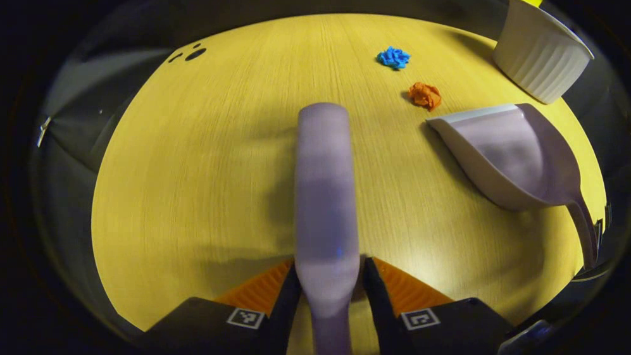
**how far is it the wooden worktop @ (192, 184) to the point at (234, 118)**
about 9.5 cm

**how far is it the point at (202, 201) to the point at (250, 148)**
about 7.8 cm

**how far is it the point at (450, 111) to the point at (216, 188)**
about 27.5 cm

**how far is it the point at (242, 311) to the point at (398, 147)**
about 18.9 cm

